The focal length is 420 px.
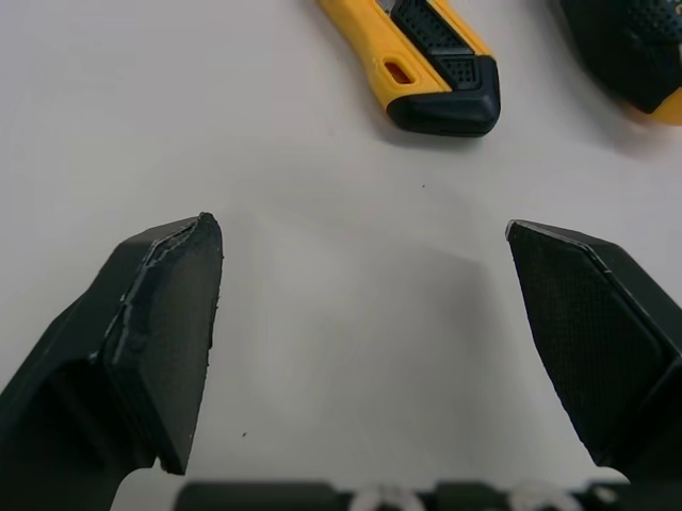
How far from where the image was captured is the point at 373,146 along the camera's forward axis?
0.119 m

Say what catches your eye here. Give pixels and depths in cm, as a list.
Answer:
- utility knife (433, 66): 12.1 cm
- screwdriver handle (619, 42): 12.9 cm

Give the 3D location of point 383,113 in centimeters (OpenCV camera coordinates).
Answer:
(1.2, -4.2, 12.2)

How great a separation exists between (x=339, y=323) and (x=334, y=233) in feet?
0.078

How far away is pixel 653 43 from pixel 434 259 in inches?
3.73

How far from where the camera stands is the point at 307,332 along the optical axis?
0.098m

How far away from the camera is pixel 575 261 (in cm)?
7.1

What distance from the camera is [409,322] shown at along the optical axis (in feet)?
0.333

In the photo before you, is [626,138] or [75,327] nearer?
[75,327]

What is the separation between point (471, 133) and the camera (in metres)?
0.121

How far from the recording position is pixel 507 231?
9.7 cm

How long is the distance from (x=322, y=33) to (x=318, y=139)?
0.038 metres

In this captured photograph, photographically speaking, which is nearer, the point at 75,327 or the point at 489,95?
the point at 75,327

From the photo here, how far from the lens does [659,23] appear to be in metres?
0.121

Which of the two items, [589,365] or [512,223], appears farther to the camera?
[512,223]

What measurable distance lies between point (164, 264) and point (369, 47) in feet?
0.306

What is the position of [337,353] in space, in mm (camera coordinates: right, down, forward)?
(-1, 23, 96)

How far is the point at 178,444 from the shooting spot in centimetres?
6.5
